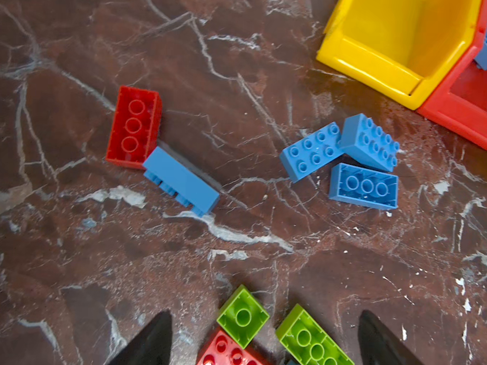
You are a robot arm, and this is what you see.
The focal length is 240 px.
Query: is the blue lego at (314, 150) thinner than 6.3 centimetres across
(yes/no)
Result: yes
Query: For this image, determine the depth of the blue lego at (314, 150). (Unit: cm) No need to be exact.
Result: 24
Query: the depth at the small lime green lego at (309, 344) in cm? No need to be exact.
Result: 21
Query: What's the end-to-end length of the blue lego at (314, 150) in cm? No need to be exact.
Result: 7
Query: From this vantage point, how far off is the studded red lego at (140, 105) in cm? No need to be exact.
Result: 22
